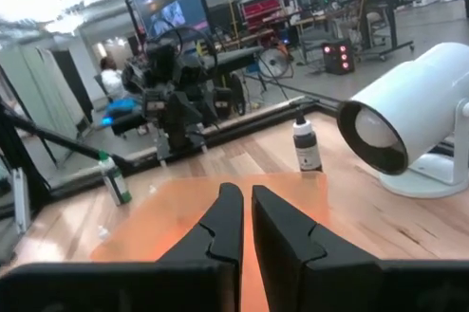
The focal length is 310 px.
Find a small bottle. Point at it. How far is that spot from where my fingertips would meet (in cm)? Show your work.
Where the fingertips would meet: at (246, 195), depth ≈ 10.9 cm
Small bottle: at (111, 173), depth ≈ 60.3 cm
Forward = object depth − fingertip depth = 60.3 − 10.9 = 49.4 cm
Right of the fingertips ≈ -21.6 cm
Down from the fingertips ≈ 4.0 cm
Straight-line distance = √(forward² + right² + down²) = √(49.4² + (-21.6)² + 4.0²) = 54.1 cm
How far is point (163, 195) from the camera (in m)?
0.468
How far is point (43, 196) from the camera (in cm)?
74.0
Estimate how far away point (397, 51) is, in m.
4.026
